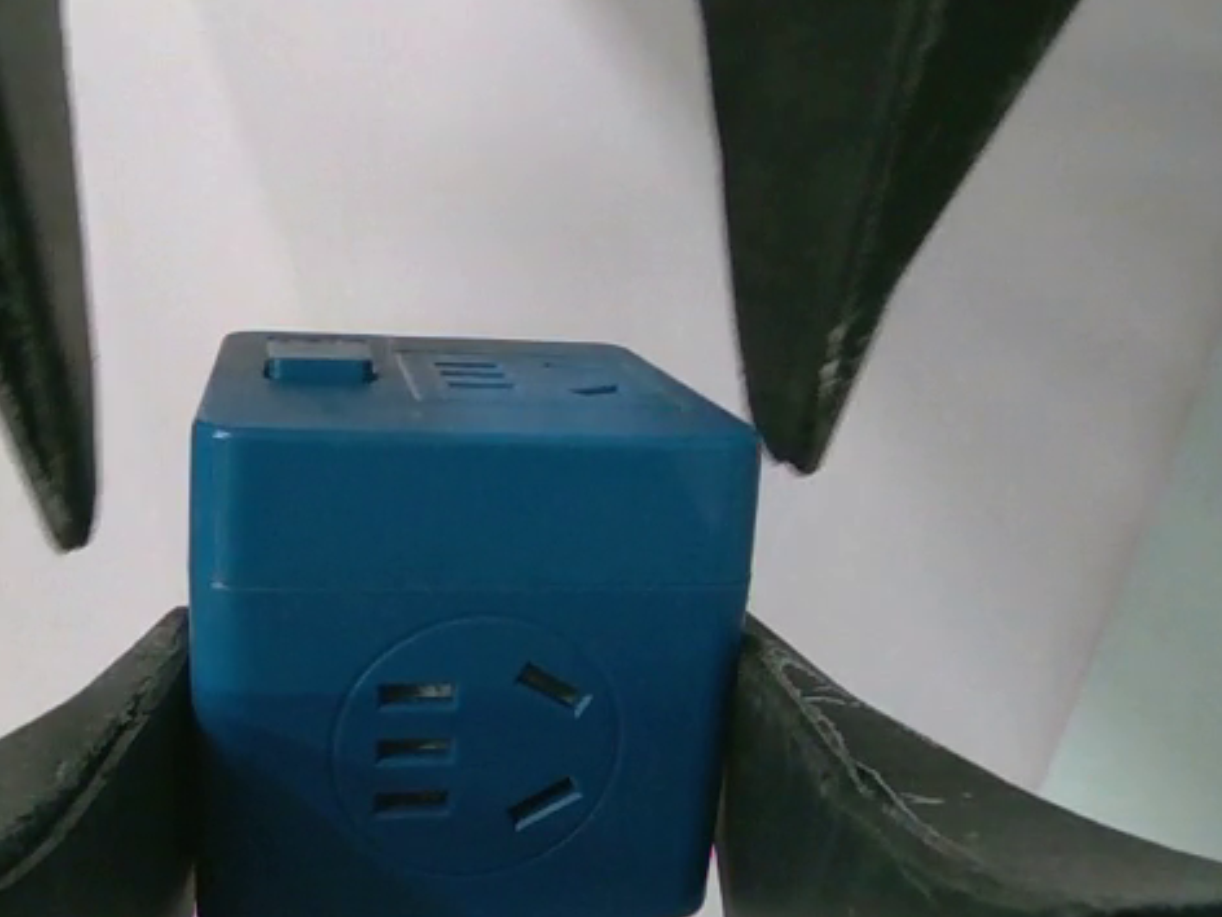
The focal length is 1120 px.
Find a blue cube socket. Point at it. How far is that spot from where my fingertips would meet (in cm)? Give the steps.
Where the fingertips would meet: pixel (476, 619), depth ~ 14.9 cm
Blue cube socket: pixel (475, 498), depth ~ 10.9 cm
Forward = object depth - fingertip depth = 10.9 - 14.9 = -4.0 cm
Right of the fingertips ~ 0.1 cm
Down from the fingertips ~ -1.7 cm
Straight-line distance = sqrt(forward**2 + right**2 + down**2) = sqrt((-4.0)**2 + 0.1**2 + (-1.7)**2) = 4.3 cm
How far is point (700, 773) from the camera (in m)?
0.120
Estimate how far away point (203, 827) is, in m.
0.113
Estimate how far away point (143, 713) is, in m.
0.102
